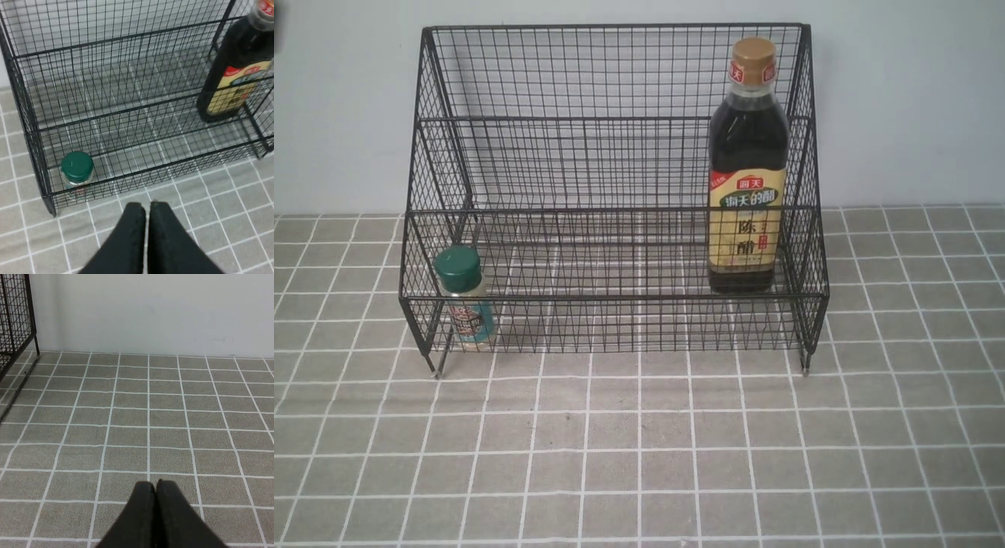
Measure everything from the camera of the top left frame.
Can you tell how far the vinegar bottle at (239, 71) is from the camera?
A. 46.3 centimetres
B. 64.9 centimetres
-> A
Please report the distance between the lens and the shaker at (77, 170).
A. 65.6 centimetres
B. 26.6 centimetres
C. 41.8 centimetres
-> C
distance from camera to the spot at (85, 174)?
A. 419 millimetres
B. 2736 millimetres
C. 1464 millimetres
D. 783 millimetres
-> A
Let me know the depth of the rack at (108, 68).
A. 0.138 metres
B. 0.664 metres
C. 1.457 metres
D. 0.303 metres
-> B
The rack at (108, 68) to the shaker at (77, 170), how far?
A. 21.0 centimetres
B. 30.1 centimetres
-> B
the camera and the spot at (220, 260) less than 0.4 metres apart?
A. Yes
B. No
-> B
